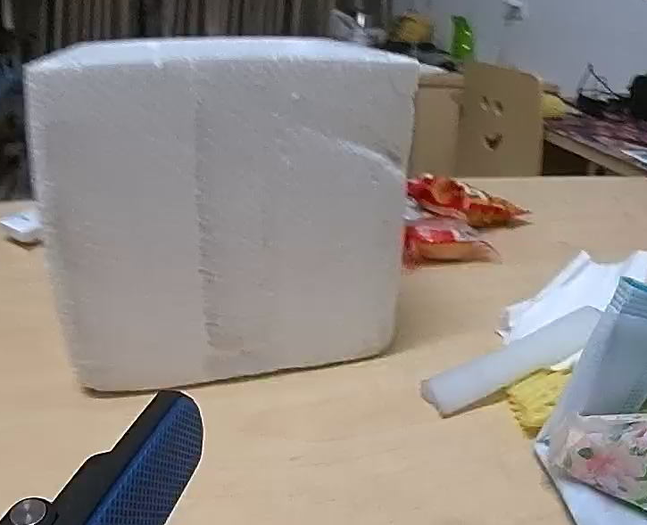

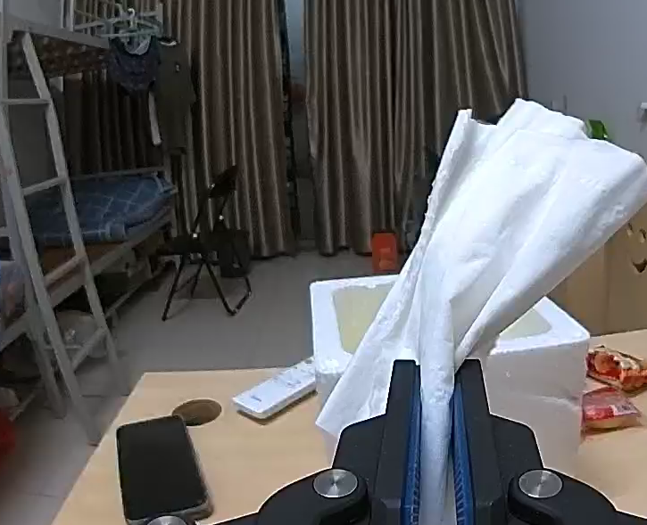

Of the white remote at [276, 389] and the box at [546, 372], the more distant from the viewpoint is the white remote.
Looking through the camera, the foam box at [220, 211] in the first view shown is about 240 mm away.
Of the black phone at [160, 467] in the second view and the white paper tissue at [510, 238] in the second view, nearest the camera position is the white paper tissue.
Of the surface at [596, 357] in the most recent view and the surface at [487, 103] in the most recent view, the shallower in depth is the surface at [596, 357] in the most recent view.
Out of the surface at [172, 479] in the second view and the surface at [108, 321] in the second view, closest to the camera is the surface at [172, 479] in the second view.
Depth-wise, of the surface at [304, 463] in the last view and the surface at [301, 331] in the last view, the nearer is the surface at [304, 463] in the last view.
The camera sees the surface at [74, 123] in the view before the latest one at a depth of 205 mm.
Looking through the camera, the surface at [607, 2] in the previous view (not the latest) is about 1451 mm away.
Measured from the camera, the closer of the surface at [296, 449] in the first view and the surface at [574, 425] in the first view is the surface at [574, 425] in the first view.
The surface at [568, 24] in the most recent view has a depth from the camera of 2648 mm.
